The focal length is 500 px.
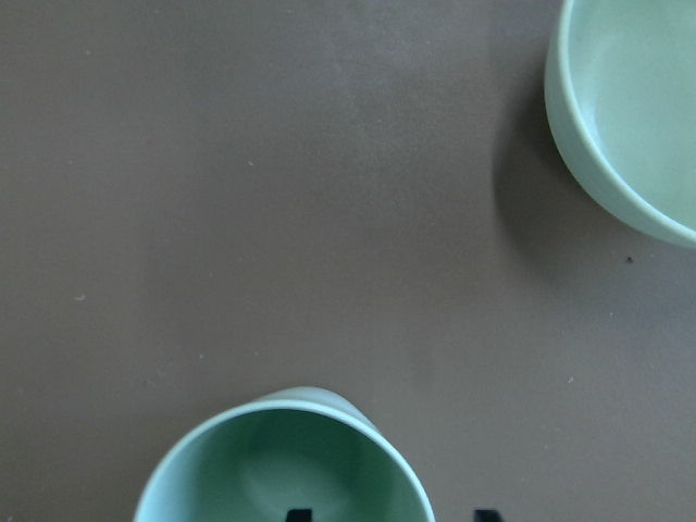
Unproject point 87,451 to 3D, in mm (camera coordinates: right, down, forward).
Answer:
(-108, 79, 206)

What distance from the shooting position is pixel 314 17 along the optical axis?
0.737 ft

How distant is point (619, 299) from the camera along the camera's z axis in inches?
8.55

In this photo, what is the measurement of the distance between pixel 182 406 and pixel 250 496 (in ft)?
0.151

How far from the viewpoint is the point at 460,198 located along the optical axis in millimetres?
219

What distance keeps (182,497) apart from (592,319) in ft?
0.570

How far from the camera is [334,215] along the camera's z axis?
0.712ft

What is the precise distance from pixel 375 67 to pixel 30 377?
0.647ft

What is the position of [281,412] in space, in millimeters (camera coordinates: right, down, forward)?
(-28, 63, 207)

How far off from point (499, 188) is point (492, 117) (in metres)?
0.032

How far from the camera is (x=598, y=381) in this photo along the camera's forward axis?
21.4cm

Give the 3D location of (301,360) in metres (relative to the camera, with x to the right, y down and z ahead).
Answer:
(-0.020, 0.043, 0.211)

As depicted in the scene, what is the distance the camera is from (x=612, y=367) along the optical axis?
0.215 meters

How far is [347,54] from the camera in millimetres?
223

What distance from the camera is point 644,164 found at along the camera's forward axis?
0.703 feet

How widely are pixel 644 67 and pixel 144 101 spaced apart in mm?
216

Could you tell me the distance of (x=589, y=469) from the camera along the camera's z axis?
0.211m

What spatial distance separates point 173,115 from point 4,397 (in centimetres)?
13.7
